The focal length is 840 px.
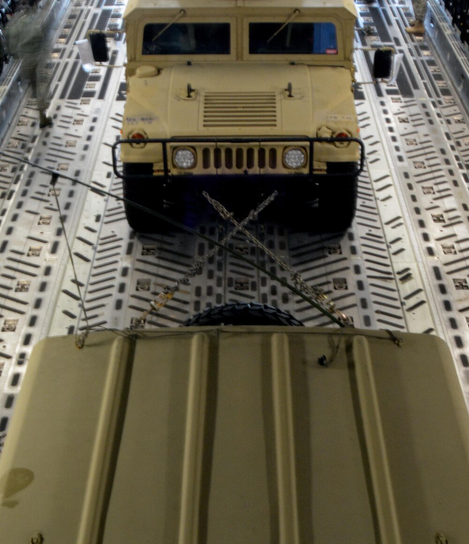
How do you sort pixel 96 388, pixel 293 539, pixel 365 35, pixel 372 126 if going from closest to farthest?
pixel 293 539 → pixel 96 388 → pixel 372 126 → pixel 365 35

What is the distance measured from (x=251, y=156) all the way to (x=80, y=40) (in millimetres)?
4336

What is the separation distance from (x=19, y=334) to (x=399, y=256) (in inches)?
112

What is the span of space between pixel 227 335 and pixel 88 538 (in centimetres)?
101

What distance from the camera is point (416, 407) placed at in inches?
119

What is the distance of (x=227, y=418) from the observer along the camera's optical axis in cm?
300

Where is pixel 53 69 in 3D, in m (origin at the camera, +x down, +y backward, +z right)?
(-2.24, -9.19, -2.01)

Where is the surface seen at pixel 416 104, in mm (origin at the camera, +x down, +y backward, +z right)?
(-1705, -8443, 1857)

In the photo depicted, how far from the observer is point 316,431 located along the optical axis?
9.66ft

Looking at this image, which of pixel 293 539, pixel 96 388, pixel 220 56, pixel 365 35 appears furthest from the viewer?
pixel 365 35

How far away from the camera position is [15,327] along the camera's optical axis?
572cm

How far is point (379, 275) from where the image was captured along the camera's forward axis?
20.2 ft

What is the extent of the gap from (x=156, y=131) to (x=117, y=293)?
3.91 ft

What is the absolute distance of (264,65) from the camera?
6489mm

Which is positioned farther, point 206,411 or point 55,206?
point 55,206

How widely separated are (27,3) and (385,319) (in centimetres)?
621

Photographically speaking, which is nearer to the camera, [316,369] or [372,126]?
[316,369]

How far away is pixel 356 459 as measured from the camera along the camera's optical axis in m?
2.85

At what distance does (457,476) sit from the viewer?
110 inches

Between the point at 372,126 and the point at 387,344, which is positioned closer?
the point at 387,344

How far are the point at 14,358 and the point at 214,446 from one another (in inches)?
115

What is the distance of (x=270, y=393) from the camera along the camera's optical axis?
307cm

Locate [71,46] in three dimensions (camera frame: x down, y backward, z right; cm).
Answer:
(-267, -979, -194)
